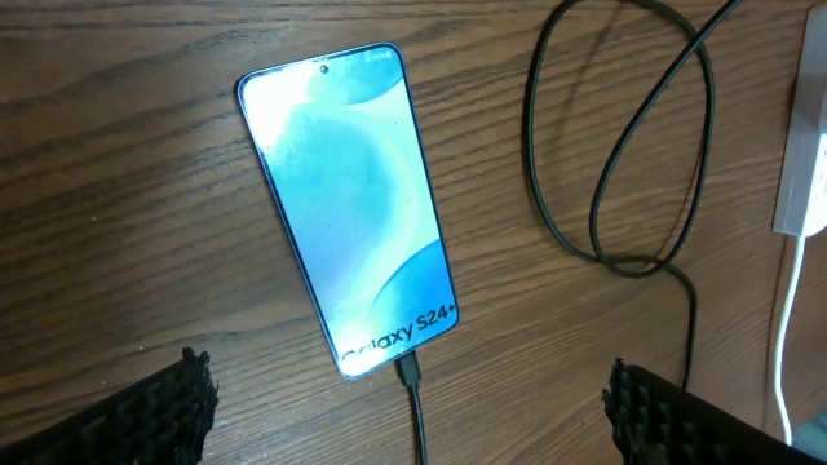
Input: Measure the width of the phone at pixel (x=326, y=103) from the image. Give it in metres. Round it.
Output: 0.07 m
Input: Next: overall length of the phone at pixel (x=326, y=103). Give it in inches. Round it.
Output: Roughly 6 in.
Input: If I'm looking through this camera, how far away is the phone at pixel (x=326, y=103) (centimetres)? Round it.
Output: Roughly 18 cm from the viewpoint.
